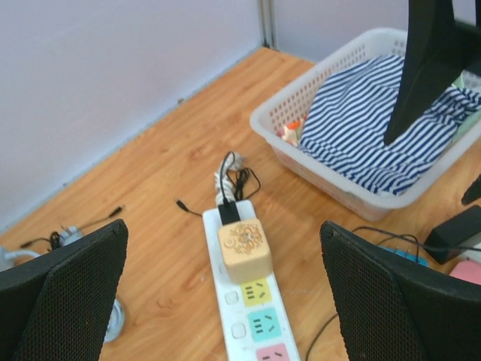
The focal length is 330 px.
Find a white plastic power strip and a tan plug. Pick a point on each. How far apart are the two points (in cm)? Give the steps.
White plastic power strip: at (256, 327), depth ≈ 38.1 cm
Tan plug: at (245, 248), depth ≈ 38.3 cm
Difference across the image ≈ 9.4 cm
Depth difference = 38.3 - 38.1 = 0.2 cm
Straight-line distance = sqrt(difference across the image^2 + depth difference^2) = sqrt(9.4^2 + 0.2^2) = 9.4 cm
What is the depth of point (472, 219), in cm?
38.2
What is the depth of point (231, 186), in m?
0.536
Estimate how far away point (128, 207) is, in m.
0.579
